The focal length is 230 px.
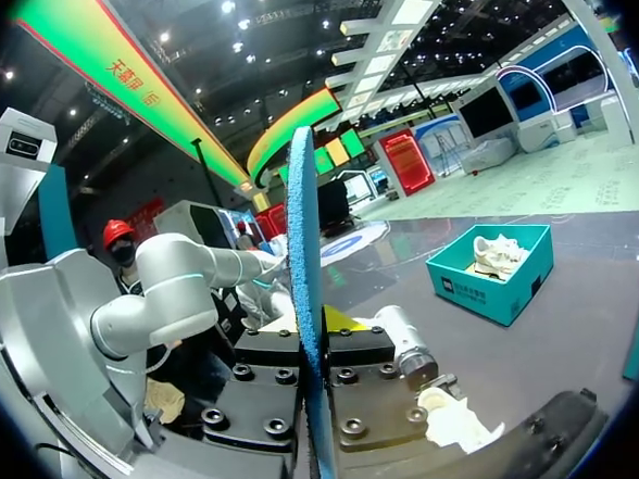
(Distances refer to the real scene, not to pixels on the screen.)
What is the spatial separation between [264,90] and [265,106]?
0.734 meters

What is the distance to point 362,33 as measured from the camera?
4.626 meters

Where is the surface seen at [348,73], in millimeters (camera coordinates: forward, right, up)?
(6407, 1036, 5709)

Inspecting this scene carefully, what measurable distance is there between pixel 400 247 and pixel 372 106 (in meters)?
6.804

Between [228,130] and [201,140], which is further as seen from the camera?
[228,130]

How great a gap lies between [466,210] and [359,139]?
18.259 ft

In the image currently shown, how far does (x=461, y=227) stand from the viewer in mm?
3200

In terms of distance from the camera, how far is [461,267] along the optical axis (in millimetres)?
779

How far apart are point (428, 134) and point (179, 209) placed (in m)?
8.318

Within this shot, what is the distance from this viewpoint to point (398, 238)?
14.683 feet

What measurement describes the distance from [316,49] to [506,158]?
6.310 m

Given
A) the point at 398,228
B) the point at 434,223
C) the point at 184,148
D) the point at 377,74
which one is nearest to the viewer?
the point at 434,223

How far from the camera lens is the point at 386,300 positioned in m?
0.941

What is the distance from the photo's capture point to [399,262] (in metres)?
3.394

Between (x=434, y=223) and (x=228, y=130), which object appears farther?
(x=228, y=130)

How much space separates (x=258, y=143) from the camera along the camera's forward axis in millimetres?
7331

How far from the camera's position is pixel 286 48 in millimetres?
4669

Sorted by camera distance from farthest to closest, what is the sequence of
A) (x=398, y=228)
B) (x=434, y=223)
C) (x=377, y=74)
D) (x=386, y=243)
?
(x=377, y=74) → (x=398, y=228) → (x=386, y=243) → (x=434, y=223)

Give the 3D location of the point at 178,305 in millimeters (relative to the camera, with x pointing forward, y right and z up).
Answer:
(305, -221, -109)

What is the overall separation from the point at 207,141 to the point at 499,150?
8629mm

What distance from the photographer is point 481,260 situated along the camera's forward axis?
0.660 meters

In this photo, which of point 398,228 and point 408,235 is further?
point 398,228

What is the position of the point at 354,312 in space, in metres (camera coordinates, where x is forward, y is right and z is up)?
(0.981, 0.157, -0.324)
